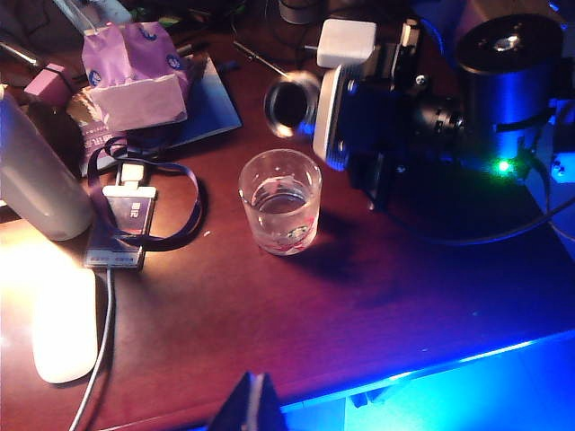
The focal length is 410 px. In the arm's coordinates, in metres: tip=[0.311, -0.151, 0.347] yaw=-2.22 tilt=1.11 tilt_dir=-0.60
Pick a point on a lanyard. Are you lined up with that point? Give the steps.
Lanyard: pixel (127, 220)
Where the gripper would land if it went straight down: below the image
Gap right in the image: about -0.206 m
Gap up in the image: about 0.234 m
Image right, in the arm's axes = (cos(yaw), sin(yaw)) = (cos(-2.22), sin(-2.22)) = (-0.605, -0.797)
Image up, in the arm's axes = (-sin(yaw), cos(yaw)) = (0.797, -0.605)
Move = gap right * image right + gap up * image up = -0.206 * (-0.605, -0.797) + 0.234 * (0.797, -0.605) = (0.311, 0.023) m
New position = tip + move = (0.311, -0.151) + (0.311, 0.023) = (0.622, -0.128) m
Distance to move = sqrt(0.311^2 + 0.023^2) = 0.312 m
Lined up (within 0.02 m)? 0.312 >= 0.02, so no
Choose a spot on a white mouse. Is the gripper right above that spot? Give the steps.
White mouse: pixel (63, 328)
Where the gripper would land if it went straight down: below the image
Gap right in the image: about -0.240 m
Gap up in the image: about 0.111 m
Image right, in the arm's axes = (cos(yaw), sin(yaw)) = (cos(-2.22), sin(-2.22)) = (-0.605, -0.797)
Image up, in the arm's axes = (-sin(yaw), cos(yaw)) = (0.797, -0.605)
Move = gap right * image right + gap up * image up = -0.240 * (-0.605, -0.797) + 0.111 * (0.797, -0.605) = (0.234, 0.124) m
New position = tip + move = (0.311, -0.151) + (0.234, 0.124) = (0.545, -0.027) m
Distance to move = sqrt(0.234^2 + 0.124^2) = 0.265 m
Lined up (within 0.02 m)? 0.265 >= 0.02, so no
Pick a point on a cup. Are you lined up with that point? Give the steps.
Cup: pixel (280, 202)
Where the gripper would land if it went straight down: below the image
Gap right in the image: about -0.030 m
Gap up in the image: about 0.242 m
Image right, in the arm's axes = (cos(yaw), sin(yaw)) = (cos(-2.22), sin(-2.22)) = (-0.605, -0.797)
Image up, in the arm's axes = (-sin(yaw), cos(yaw)) = (0.797, -0.605)
Move = gap right * image right + gap up * image up = -0.030 * (-0.605, -0.797) + 0.242 * (0.797, -0.605) = (0.211, -0.122) m
New position = tip + move = (0.311, -0.151) + (0.211, -0.122) = (0.522, -0.273) m
Distance to move = sqrt(0.211^2 + (-0.122)^2) = 0.244 m
Lined up (within 0.02 m)? 0.244 >= 0.02, so no
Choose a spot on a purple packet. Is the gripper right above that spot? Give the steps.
Purple packet: pixel (136, 75)
Where the gripper would land if it went straight down: below the image
Gap right in the image: about -0.189 m
Gap up in the image: about 0.365 m
Image right, in the arm's axes = (cos(yaw), sin(yaw)) = (cos(-2.22), sin(-2.22)) = (-0.605, -0.797)
Image up, in the arm's axes = (-sin(yaw), cos(yaw)) = (0.797, -0.605)
Move = gap right * image right + gap up * image up = -0.189 * (-0.605, -0.797) + 0.365 * (0.797, -0.605) = (0.405, -0.070) m
New position = tip + move = (0.311, -0.151) + (0.405, -0.070) = (0.716, -0.221) m
Distance to move = sqrt(0.405^2 + (-0.070)^2) = 0.411 m
Lined up (within 0.02 m)? 0.411 >= 0.02, so no
